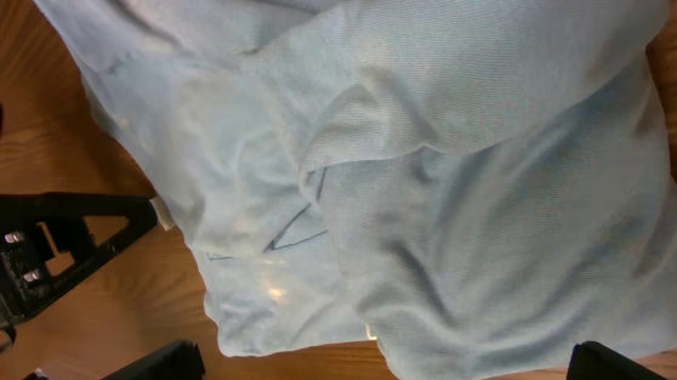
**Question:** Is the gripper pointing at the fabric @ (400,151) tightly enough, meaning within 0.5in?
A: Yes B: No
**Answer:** B

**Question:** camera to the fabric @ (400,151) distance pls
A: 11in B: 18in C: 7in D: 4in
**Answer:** C

